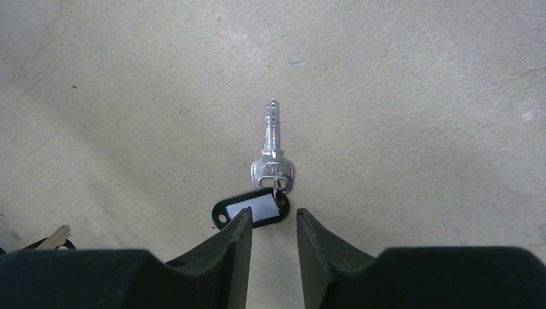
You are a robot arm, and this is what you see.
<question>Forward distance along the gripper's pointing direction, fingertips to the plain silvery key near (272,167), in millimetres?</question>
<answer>22 millimetres</answer>
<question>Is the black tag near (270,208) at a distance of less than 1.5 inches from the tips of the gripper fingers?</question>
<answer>Yep</answer>
